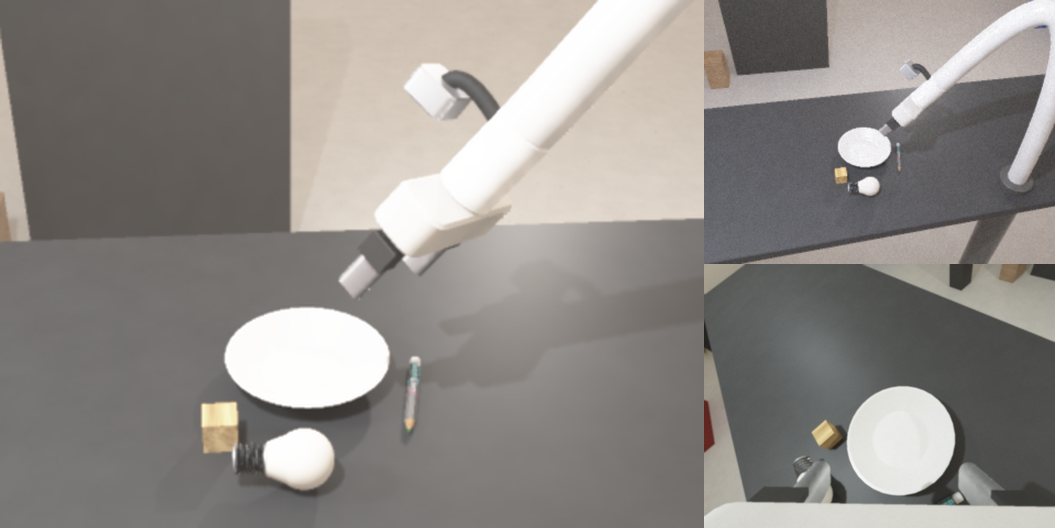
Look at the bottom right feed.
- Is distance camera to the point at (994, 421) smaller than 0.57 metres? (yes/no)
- yes
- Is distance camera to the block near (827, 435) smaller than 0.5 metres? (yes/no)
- yes
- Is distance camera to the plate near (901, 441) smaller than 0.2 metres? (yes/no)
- no
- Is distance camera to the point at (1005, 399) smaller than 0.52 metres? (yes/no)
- yes
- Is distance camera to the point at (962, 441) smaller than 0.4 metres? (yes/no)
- yes
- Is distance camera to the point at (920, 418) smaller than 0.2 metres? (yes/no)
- no
